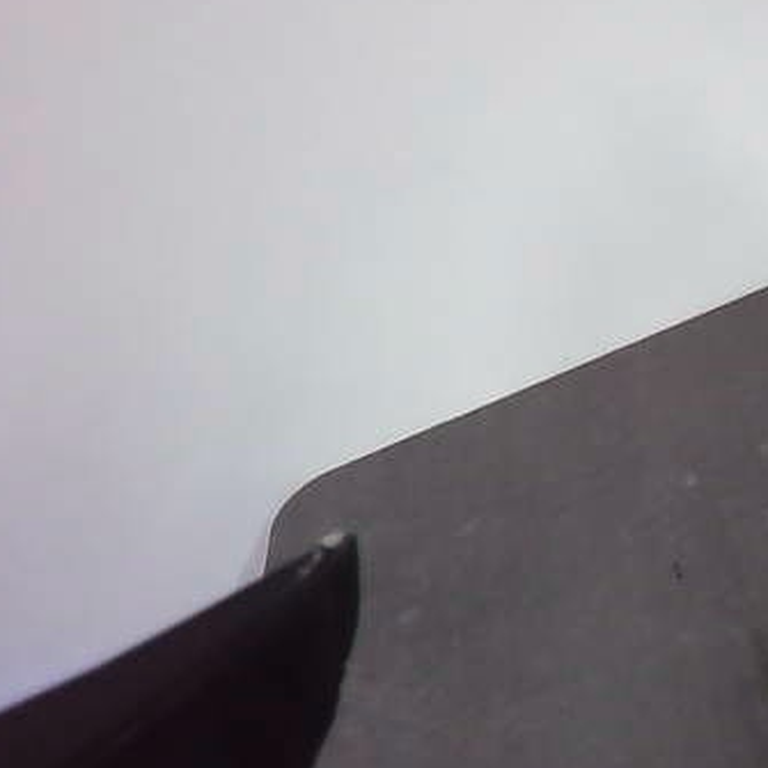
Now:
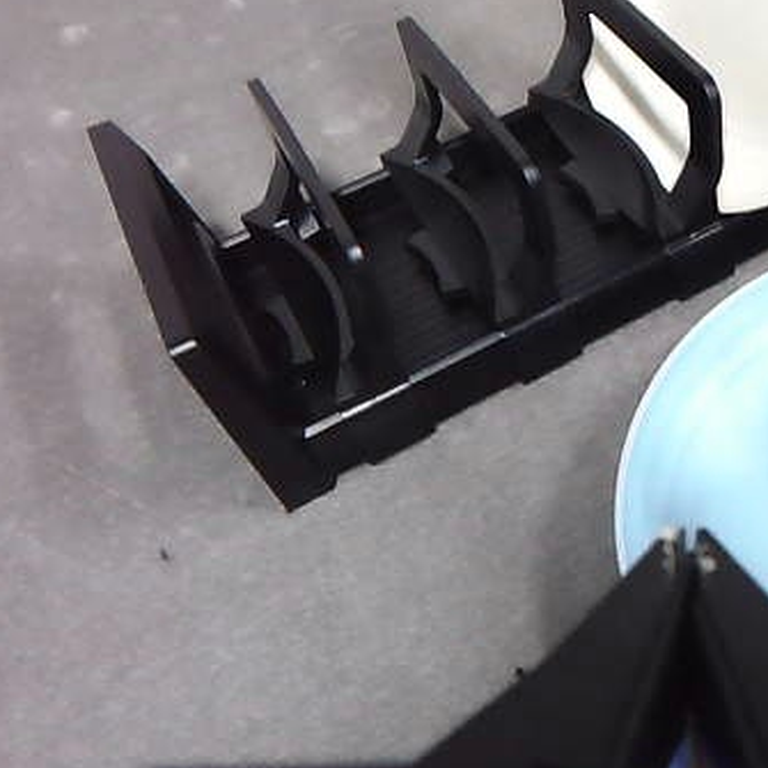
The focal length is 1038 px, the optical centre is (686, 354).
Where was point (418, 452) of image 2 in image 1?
out of view
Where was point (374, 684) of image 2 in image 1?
out of view
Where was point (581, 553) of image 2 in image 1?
out of view
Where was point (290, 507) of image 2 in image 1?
out of view
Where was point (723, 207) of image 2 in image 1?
out of view
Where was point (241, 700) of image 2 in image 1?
out of view
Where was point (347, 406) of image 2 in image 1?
out of view
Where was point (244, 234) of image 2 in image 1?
out of view
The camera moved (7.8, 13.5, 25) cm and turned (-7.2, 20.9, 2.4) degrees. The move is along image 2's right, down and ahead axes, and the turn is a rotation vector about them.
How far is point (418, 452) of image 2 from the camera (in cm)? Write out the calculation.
Same point in image 1: out of view, so can't triangulate
Depth by eye ≈ 33.9 cm
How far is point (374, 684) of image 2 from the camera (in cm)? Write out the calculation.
Same point in image 1: out of view, so can't triangulate
Depth by eye ≈ 29.0 cm
